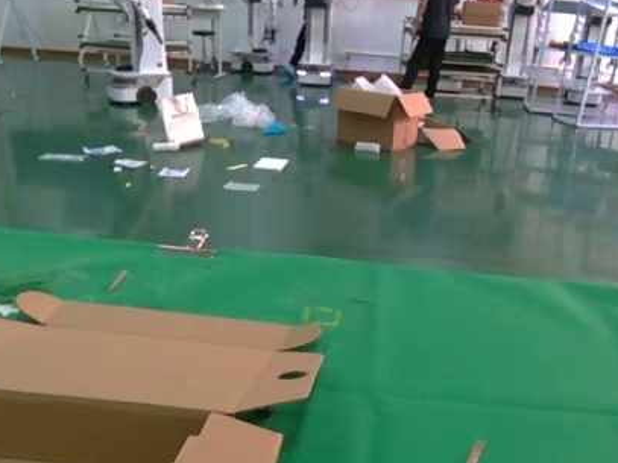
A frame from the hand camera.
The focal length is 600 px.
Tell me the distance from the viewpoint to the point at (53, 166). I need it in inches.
137.0 in
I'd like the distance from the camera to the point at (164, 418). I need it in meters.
0.402 m
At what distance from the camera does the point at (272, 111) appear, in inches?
192.9 in
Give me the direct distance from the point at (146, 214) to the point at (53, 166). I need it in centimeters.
92.8 cm
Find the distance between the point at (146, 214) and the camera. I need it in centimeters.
290.5 cm
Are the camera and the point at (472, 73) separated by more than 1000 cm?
no
